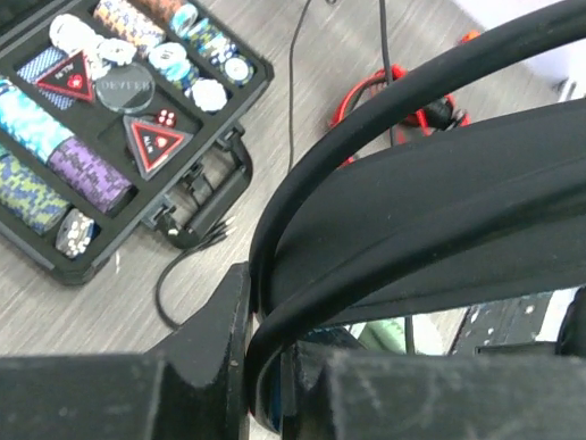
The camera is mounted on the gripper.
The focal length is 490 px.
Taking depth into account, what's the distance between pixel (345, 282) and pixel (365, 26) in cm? 71.2
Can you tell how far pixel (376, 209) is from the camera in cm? 9.9
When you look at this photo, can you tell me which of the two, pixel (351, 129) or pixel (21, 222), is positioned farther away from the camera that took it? pixel (21, 222)
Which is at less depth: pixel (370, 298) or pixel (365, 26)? pixel (370, 298)
